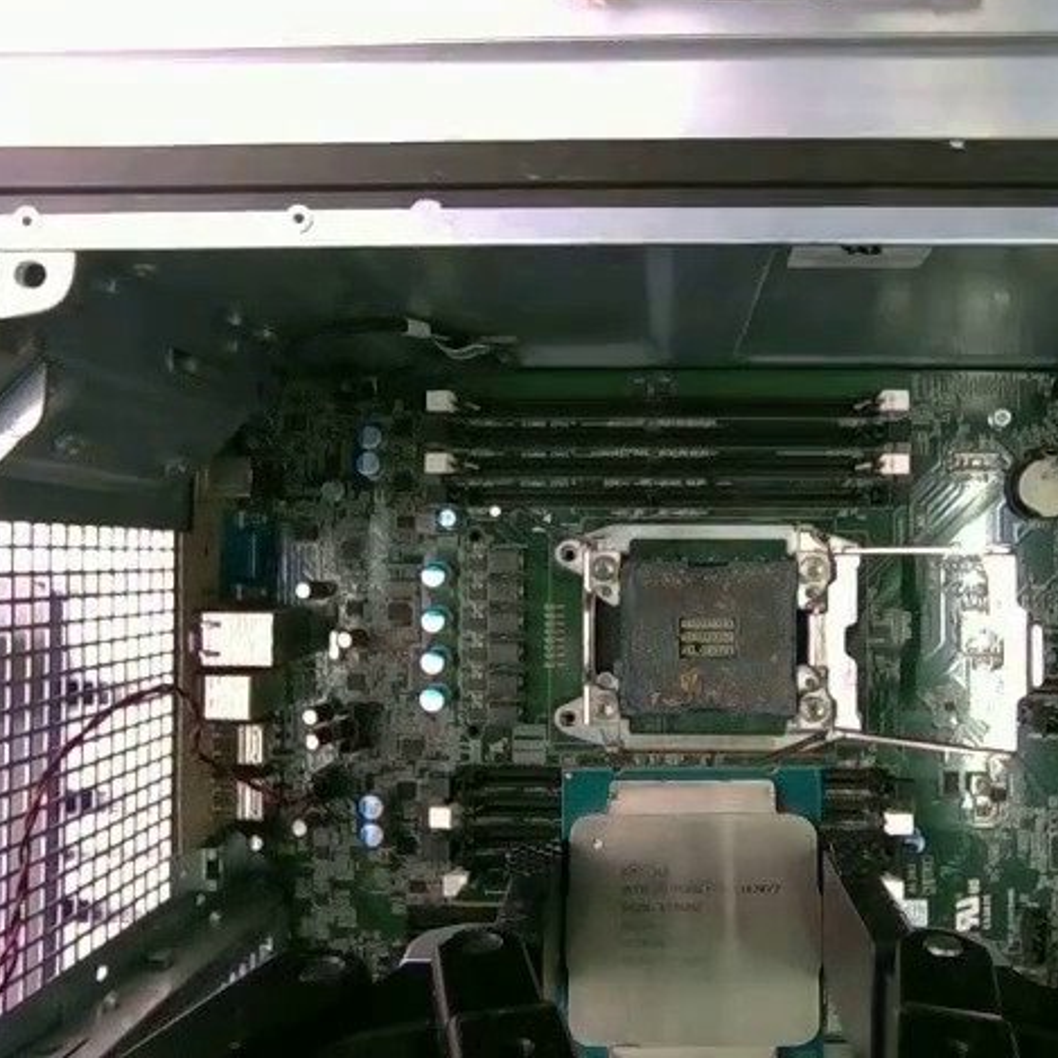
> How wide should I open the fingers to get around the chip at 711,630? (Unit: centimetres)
6
